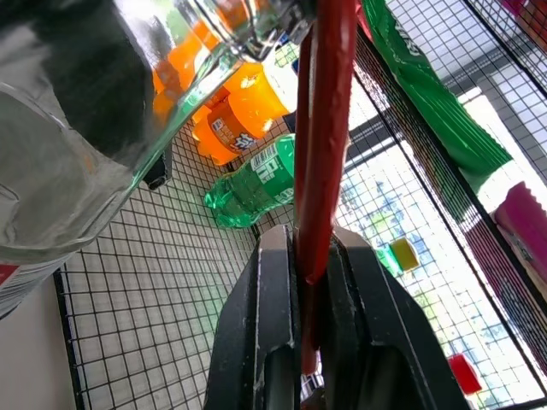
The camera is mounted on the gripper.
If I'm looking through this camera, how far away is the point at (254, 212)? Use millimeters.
338 mm from the camera.
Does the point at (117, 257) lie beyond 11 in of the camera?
No
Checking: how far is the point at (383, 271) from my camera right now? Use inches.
Approximately 3 in.
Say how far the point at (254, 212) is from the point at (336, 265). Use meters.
About 0.27 m, straight-line.
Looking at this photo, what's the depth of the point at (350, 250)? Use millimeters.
Maybe 76 mm.
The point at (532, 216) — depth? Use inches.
The camera is 6 in from the point at (532, 216).
